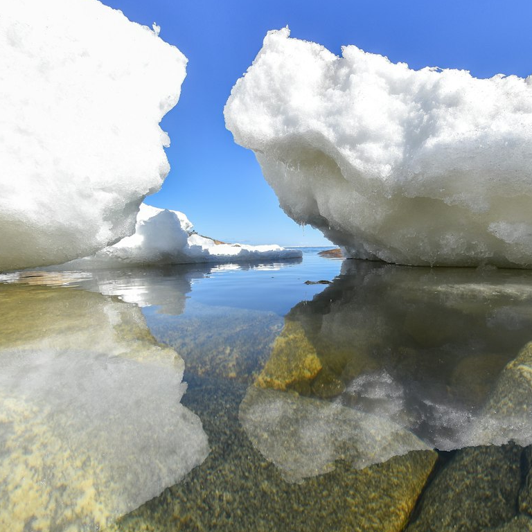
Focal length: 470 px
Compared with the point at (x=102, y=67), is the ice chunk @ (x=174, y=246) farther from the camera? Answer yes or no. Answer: yes
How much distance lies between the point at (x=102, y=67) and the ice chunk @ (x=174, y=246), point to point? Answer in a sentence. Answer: The straight-line distance between the point at (x=102, y=67) and the ice chunk @ (x=174, y=246) is 171.6 centimetres.
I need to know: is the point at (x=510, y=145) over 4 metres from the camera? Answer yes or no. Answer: no
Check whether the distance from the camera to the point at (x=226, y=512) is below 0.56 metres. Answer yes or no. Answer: no
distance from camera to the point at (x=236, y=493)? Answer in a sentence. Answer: From where the picture was taken, the point at (x=236, y=493) is about 102.4 centimetres away.
